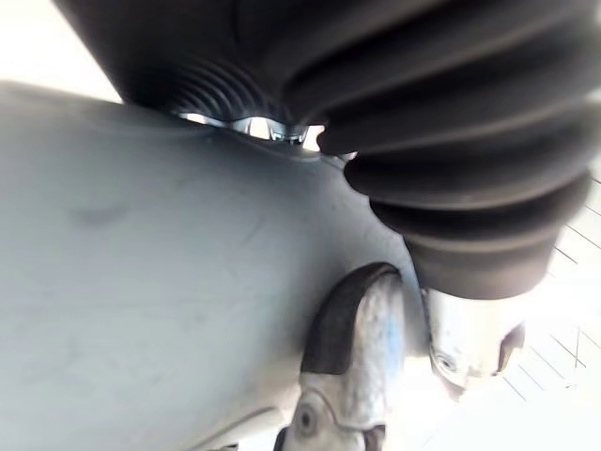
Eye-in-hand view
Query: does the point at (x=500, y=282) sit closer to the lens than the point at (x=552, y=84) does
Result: No
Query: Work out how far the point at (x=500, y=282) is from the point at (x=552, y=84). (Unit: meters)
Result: Close to 0.040 metres.
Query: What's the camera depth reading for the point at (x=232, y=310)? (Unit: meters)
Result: Somewhere near 0.068 metres.
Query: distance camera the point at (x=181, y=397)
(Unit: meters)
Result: Its depth is about 0.063 metres.
